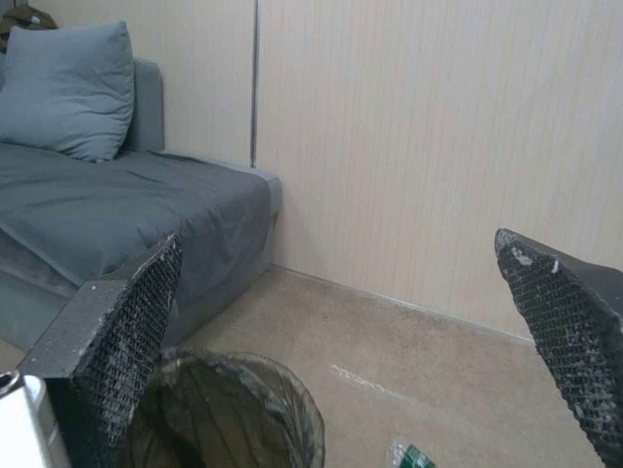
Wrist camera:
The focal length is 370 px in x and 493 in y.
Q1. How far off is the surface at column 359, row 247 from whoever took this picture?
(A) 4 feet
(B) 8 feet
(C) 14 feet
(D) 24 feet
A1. A

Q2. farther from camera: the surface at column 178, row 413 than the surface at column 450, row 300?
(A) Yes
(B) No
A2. B

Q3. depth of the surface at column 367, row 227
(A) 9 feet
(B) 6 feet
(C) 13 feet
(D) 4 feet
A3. D

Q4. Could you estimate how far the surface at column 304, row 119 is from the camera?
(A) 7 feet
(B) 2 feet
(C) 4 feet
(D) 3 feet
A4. C

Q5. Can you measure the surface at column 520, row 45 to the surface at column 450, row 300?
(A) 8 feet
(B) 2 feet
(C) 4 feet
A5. B

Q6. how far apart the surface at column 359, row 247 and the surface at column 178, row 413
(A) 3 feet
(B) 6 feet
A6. A

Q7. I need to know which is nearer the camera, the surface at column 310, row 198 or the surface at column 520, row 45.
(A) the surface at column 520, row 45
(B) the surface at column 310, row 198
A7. A

